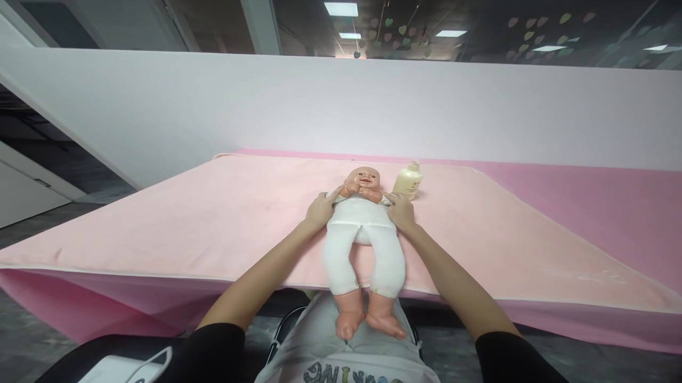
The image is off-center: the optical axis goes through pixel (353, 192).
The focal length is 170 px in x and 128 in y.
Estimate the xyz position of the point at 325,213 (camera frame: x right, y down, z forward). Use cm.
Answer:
(-7.0, 7.0, 40.8)

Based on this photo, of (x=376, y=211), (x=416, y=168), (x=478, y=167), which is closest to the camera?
(x=376, y=211)

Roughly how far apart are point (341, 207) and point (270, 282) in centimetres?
23.8

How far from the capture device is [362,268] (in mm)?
331

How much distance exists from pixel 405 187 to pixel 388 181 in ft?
0.462

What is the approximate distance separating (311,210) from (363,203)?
0.437 ft

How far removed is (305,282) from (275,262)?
0.078 metres

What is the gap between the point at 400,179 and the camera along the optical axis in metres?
0.507

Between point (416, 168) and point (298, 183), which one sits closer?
point (416, 168)

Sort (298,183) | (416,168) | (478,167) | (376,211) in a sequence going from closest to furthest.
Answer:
(376,211) < (416,168) < (298,183) < (478,167)

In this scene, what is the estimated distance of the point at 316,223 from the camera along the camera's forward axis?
1.255 feet

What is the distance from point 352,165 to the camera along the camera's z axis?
0.750 meters

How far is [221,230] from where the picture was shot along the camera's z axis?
41.2 centimetres

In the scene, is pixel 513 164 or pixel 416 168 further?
pixel 513 164

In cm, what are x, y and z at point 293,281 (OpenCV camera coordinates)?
(-11.2, 21.8, 30.6)

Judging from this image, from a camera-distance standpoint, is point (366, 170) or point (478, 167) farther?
point (478, 167)

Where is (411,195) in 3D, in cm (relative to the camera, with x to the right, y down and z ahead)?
(18.2, 1.2, 52.4)

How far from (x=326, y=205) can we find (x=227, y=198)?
1.183ft

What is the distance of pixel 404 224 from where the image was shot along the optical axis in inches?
15.11

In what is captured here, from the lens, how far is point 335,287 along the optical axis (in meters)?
0.270

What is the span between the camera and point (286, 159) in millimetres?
804

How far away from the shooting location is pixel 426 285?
1.003 ft

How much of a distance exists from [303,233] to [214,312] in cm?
18.2
